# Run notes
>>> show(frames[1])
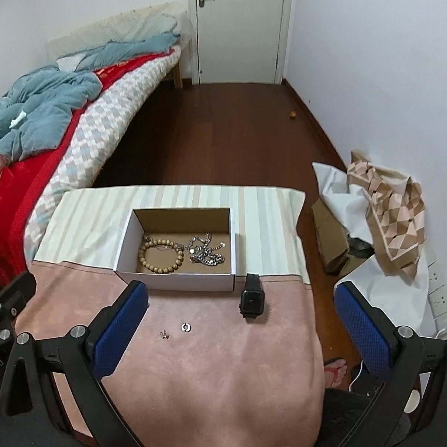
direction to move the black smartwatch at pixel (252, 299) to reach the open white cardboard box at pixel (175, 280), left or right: left
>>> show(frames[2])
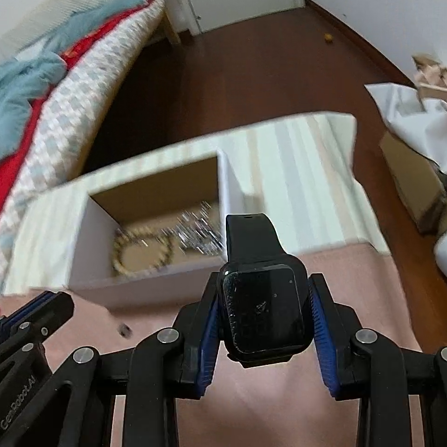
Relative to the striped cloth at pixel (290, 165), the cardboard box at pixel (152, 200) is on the left in the image.
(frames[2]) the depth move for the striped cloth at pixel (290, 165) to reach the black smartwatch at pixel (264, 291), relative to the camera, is closer
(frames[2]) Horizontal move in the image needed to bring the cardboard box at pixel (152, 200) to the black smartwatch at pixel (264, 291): right.
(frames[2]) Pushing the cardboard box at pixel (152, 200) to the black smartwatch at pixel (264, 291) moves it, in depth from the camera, closer
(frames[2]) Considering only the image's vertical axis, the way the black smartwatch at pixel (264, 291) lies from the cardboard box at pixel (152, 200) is down.
